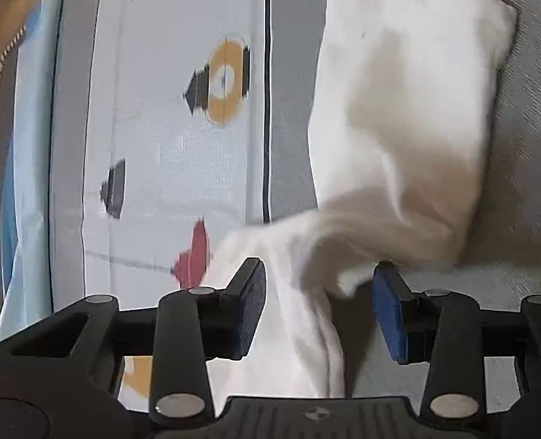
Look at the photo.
What's the distance to the spot at 105,125 from the camera position?
A) 67cm
B) 30cm
C) 45cm
C)
The spot at 156,85 closer than the spot at 0,205?
A) Yes
B) No
A)
What's the camera depth reading for the spot at 157,88?
A) 37cm
B) 52cm
A)
Compute the depth of the spot at 503,26 in camera coordinates.
A) 15cm
B) 10cm
C) 23cm
A)
What's the range from the camera to the spot at 523,415?
A) 3cm
B) 5cm
C) 2cm
D) 1cm
B)
Work out how far the spot at 154,187 is from the spot at 503,26.
A) 28cm
B) 17cm
C) 6cm
D) 10cm
A)
Less than 25cm between the lens and the spot at 154,187?
A) Yes
B) No
B)
